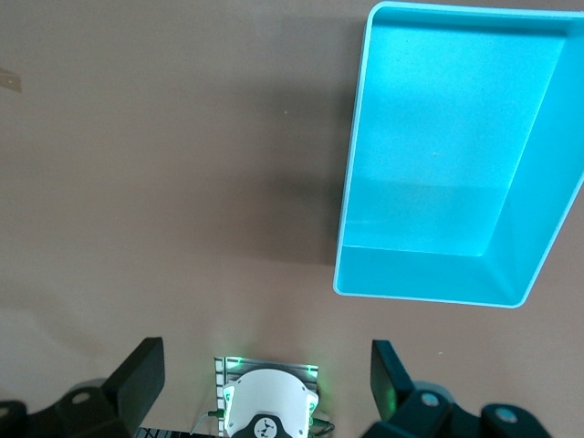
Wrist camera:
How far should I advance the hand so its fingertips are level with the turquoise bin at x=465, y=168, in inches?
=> The turquoise bin lies ahead of the gripper tips, along the gripper axis, by 12.2 inches.
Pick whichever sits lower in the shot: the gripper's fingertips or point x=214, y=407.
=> Point x=214, y=407 is lower in the shot.
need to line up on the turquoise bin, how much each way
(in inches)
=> The gripper is lined up with the turquoise bin once it moves 9.4 inches right and 3.7 inches up.
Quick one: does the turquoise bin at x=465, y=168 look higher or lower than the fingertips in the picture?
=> In the picture, the turquoise bin at x=465, y=168 appears higher than the fingertips.
